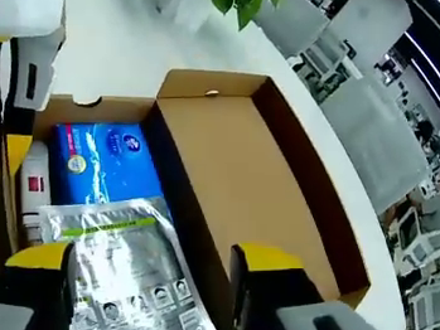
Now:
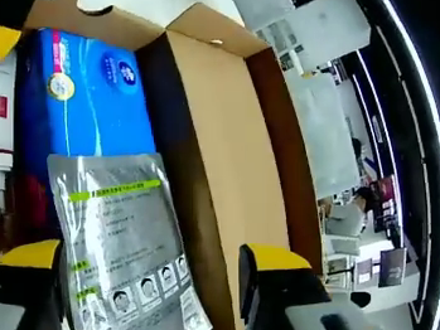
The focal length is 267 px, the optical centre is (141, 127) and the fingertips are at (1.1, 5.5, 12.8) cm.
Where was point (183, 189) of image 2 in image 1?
[189, 226]
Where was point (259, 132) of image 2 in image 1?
[272, 160]
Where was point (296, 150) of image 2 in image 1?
[316, 166]
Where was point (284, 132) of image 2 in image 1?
[300, 151]
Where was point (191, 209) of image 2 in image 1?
[192, 241]
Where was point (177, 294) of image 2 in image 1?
[175, 313]
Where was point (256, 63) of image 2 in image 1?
[260, 97]
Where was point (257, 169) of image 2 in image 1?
[271, 194]
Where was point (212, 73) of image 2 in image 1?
[209, 121]
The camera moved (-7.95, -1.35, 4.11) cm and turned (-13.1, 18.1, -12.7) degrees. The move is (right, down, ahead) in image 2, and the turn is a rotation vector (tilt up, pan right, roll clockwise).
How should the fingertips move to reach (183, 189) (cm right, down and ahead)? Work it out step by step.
Same point in image 1: (189, 226)
Lens distortion: small
With the camera's turn undone = (189, 226) rotated by (13.1, -18.1, 12.7) degrees = (89, 160)
Disparity in x = 89 - 183 = -94 px
Pixels from centre = 89 - 141 = -52 px
Depth = (focal length * move right - pixels from centre * move ahead) / disparity = (267 * (-7.95) - (-52) * 4.11) / (-94) = (-2122.65 - (-213.72)) / (-94) = -1908.93 / (-94) = 20.3 cm
Right of the camera: about 3.3 cm
Down from the camera: about 4.9 cm
Offset = (right, down, depth) - fingertips = (3.3, 4.9, 20.3) - (1.1, 5.5, 12.8) = (2.2, -0.6, 7.5) cm
Is that point where the fingertips would close? no
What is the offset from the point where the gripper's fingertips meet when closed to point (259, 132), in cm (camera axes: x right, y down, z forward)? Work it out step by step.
Same point in image 1: (272, 160)
Lens distortion: large, but it has little effect on this depth
With the camera's turn undone = (272, 160) rotated by (13.1, -18.1, 12.7) degrees = (175, 115)
Disparity in x = 175 - 259 = -84 px
Pixels from centre = 175 - 141 = 34 px
Depth = (focal length * move right - pixels from centre * move ahead) / disparity = (267 * (-7.95) - 34 * 4.11) / (-84) = (-2122.65 - 139.74) / (-84) = -2262.39 / (-84) = 26.9 cm
Right of the camera: about 12.7 cm
Down from the camera: about 0.6 cm
Offset = (right, down, depth) - fingertips = (12.7, 0.6, 26.9) - (1.1, 5.5, 12.8) = (11.6, -4.9, 14.1) cm
Is that point where the fingertips would close? no
